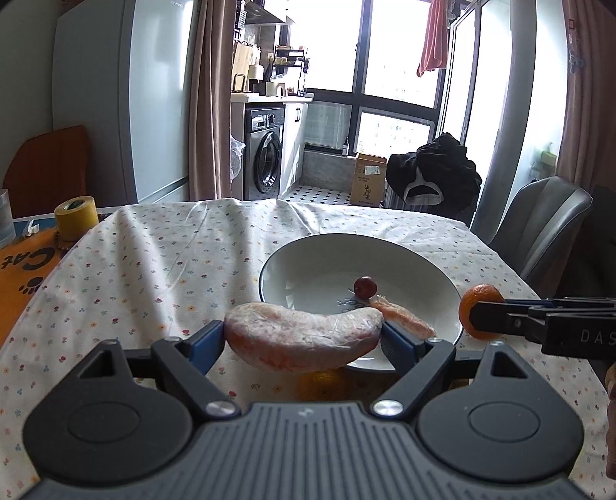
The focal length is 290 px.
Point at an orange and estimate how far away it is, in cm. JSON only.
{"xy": [317, 386], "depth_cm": 18.0}
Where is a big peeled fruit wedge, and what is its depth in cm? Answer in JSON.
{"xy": [272, 337], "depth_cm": 12.3}
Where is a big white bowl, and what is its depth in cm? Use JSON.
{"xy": [311, 275], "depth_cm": 31.7}
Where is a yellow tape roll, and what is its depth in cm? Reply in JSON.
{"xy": [76, 215], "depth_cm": 34.4}
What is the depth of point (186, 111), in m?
0.979
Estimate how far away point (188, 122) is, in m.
1.014
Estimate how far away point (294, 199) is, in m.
2.482
